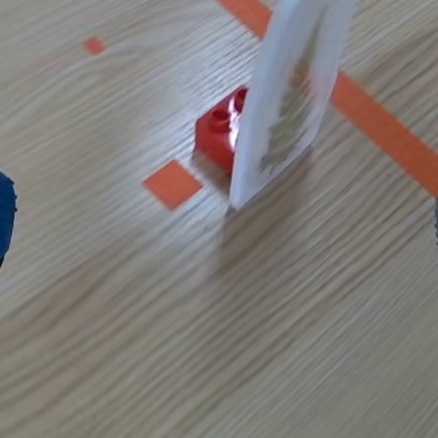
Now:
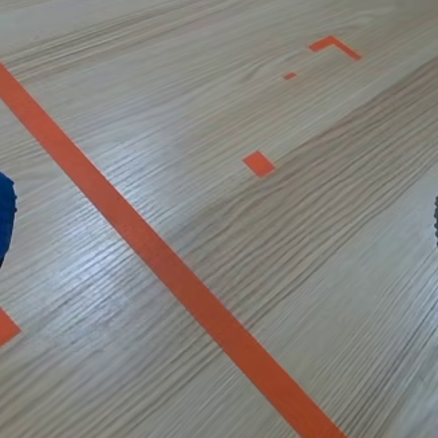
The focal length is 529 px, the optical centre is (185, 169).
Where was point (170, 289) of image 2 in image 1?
[371, 139]
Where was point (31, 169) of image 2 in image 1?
[187, 9]
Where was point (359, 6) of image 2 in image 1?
out of view
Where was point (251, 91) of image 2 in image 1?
out of view
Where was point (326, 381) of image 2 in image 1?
out of view
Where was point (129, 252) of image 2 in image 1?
hidden
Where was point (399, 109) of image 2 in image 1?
out of view
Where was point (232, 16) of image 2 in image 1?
out of view
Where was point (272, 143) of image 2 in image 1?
out of view
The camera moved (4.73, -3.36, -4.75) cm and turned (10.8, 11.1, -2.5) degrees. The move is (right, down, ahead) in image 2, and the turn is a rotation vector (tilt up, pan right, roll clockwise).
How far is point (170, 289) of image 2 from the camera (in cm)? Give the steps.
Same point in image 1: (371, 139)
Lens distortion: small
With the camera's turn undone = (371, 139) rotated by (-10.8, -11.1, 2.5) degrees = (262, 244)
Disparity in x = 262 - 170 = 92 px
Pixels from centre = 262 - 185 = 77 px
Depth = (focal length * move right - pixels from centre * move ahead) / disparity = (529 * 4.73 - 77 * (-4.75)) / 92 = (2502.17 - (-365.75)) / 92 = 2867.92 / 92 = 31.2 cm
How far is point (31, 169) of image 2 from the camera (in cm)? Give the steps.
Same point in image 1: (187, 9)
Lens distortion: small
With the camera's turn undone = (187, 9) rotated by (-10.8, -11.1, 2.5) degrees = (90, 110)
Disparity in x = 90 - 31 = 59 px
Pixels from centre = 90 - 185 = -95 px
Depth = (focal length * move right - pixels from centre * move ahead) / disparity = (529 * 4.73 - (-95) * (-4.75)) / 59 = (2502.17 - 451.25) / 59 = 2050.92 / 59 = 34.8 cm
